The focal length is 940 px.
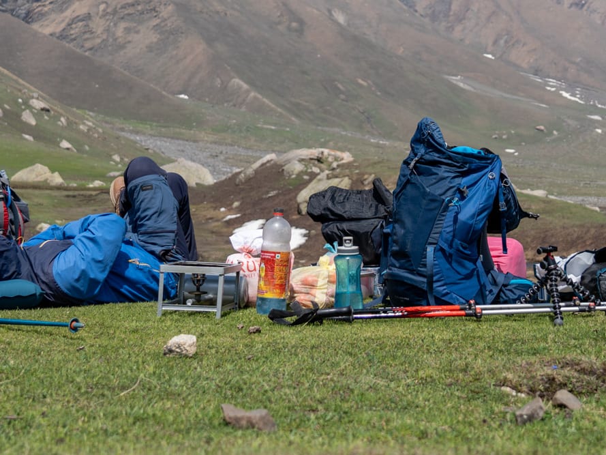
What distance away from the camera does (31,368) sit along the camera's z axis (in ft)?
23.7

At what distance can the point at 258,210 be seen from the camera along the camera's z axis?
1512 inches

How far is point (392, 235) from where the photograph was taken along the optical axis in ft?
33.9

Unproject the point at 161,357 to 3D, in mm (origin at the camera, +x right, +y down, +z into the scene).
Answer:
(-1159, 1073, 7855)

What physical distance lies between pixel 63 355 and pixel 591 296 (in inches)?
232

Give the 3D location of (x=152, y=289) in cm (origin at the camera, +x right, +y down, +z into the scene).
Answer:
(-195, 81, 1243)

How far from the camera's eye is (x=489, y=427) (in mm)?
5501

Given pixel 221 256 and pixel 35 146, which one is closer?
pixel 221 256

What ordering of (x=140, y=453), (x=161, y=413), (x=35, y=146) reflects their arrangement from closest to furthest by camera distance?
1. (x=140, y=453)
2. (x=161, y=413)
3. (x=35, y=146)

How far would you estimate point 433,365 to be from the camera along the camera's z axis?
733cm

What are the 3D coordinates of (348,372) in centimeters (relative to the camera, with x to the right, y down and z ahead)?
(35, 110, 714)

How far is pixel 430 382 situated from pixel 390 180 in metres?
28.8

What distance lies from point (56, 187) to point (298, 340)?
4315 centimetres

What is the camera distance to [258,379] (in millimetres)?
6846

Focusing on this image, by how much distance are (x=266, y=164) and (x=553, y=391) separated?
121ft

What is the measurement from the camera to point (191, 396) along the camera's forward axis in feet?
20.7

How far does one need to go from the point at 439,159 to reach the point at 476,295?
155cm

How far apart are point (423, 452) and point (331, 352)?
3236mm

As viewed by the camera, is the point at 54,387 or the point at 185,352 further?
the point at 185,352

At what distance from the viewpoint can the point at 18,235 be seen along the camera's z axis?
1297 cm

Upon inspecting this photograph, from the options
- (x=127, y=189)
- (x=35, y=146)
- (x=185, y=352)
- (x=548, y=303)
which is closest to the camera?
(x=185, y=352)

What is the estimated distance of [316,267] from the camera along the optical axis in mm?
11234

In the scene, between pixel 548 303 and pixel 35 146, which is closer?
pixel 548 303
